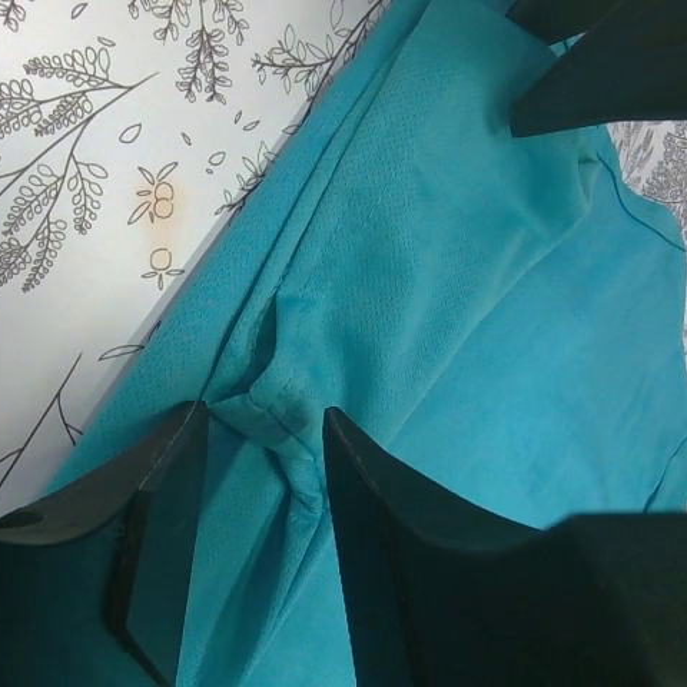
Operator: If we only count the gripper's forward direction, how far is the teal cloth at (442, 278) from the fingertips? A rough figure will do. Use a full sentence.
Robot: The along-axis distance from the fingertips to the teal cloth at (442, 278) works out to 0.05 meters.
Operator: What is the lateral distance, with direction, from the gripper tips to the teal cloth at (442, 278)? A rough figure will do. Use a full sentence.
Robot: Measured sideways from the fingers, the position of the teal cloth at (442, 278) is 0.06 meters right.
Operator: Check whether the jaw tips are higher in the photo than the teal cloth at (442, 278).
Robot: No.
